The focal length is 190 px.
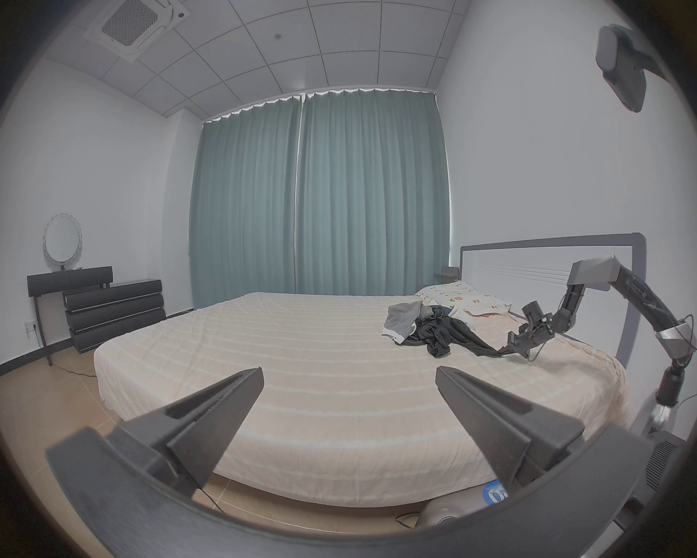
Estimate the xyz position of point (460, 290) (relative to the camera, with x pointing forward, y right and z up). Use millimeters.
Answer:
(1314, 863, -92)

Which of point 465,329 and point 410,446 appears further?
point 465,329

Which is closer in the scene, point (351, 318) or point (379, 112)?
point (351, 318)

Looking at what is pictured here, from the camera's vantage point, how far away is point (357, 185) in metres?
1.906

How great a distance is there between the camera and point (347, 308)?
1.254 meters

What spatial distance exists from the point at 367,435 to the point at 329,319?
74.6 centimetres

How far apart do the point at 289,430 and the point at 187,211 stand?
298.2 centimetres

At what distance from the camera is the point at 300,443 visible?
28.4 cm

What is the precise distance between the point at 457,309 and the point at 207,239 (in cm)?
277.3

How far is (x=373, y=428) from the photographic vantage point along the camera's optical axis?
12.61 inches

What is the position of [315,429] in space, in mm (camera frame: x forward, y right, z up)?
(316, -64, -305)

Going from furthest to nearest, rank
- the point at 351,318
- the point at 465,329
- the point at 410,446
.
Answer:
1. the point at 351,318
2. the point at 465,329
3. the point at 410,446

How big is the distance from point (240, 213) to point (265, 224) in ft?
1.314

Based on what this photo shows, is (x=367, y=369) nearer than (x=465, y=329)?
Yes

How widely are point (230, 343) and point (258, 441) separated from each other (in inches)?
18.94

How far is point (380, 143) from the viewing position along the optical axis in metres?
1.827

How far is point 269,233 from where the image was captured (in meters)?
2.040

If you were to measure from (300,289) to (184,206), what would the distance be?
2.020 metres

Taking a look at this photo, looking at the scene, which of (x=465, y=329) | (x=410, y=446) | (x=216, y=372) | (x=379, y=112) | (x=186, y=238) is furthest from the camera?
(x=186, y=238)

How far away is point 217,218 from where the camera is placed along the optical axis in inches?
81.40

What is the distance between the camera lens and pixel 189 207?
81.03 inches

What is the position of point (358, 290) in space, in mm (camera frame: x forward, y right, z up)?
(2038, 119, -130)

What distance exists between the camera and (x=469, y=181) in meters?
1.379
